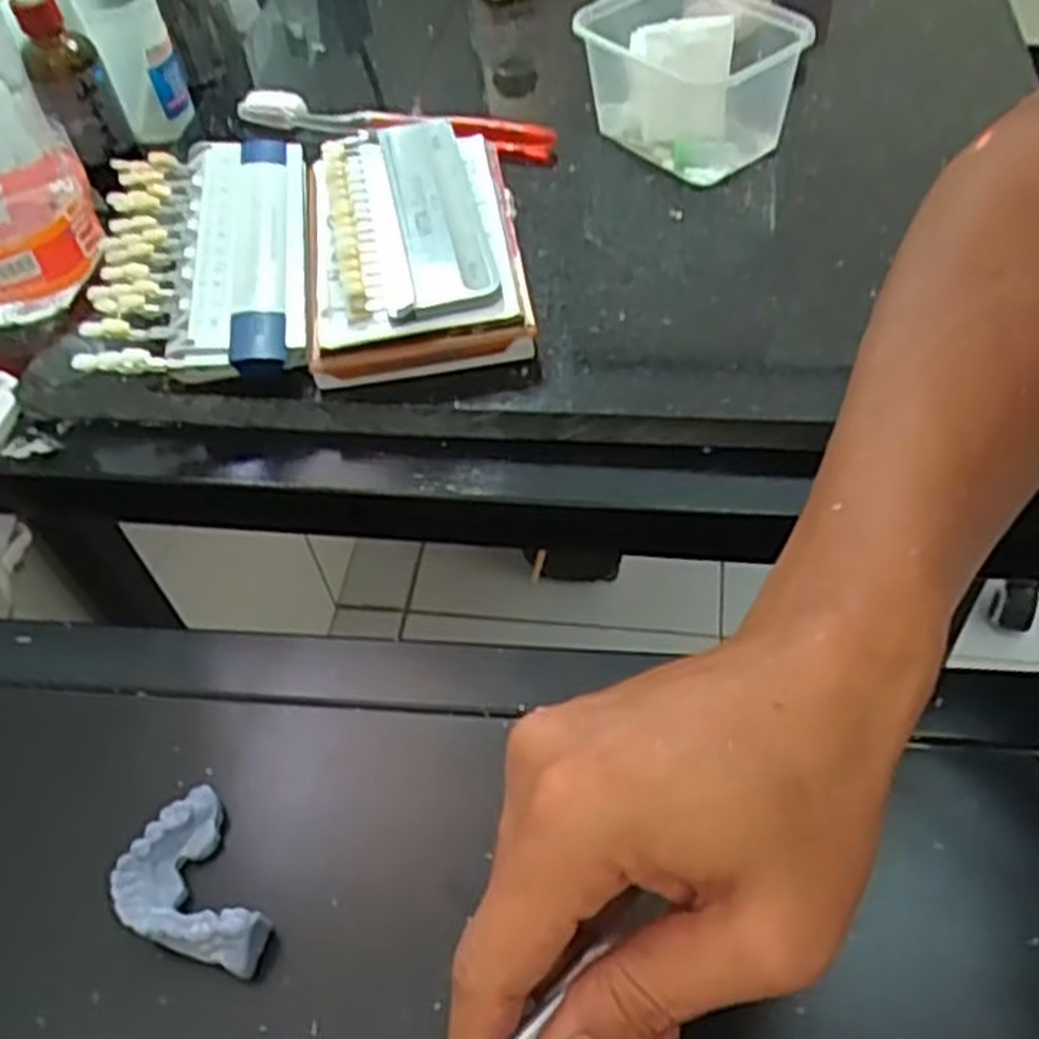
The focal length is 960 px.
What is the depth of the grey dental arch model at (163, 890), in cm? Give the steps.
Opposite edges: (171, 802), (246, 980)
Physical size ≈ 6.9 cm
Apparent size = √((246 - 171)² + (980 - 802)²) = 193 px
Distance = focal length · physical size / apparent size = 960 · 6.9 / 193 = 34.3 cm
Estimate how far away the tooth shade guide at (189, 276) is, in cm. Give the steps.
Opposite edges: (196, 145), (196, 384)
Physical size ≈ 11.3 cm
Apparent size = 384 - 145 = 239 px
Distance = focal length · physical size / apparent size = 960 · 11.3 / 239 = 45.4 cm
